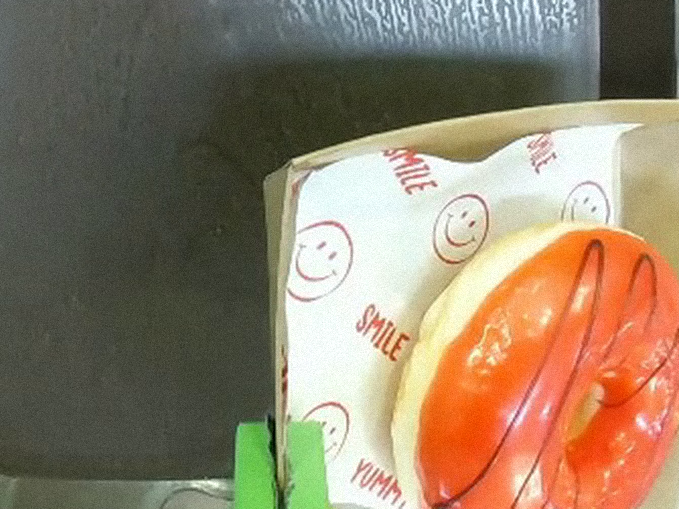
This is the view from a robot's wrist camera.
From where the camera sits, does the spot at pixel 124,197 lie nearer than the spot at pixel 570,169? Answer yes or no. No.
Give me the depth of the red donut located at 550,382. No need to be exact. Approximately 16 centimeters.
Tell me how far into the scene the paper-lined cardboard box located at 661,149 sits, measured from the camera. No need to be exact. The paper-lined cardboard box located at 661,149 sits about 18 centimeters away.
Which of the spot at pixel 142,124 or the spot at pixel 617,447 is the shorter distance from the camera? The closer one is the spot at pixel 617,447.
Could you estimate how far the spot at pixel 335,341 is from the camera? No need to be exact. I'd say 15 centimeters.
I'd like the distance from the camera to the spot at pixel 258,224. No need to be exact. About 24 centimeters from the camera.
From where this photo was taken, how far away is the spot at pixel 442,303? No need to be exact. The spot at pixel 442,303 sits about 16 centimeters away.
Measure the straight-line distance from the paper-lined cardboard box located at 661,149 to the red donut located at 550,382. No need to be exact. 7 centimeters
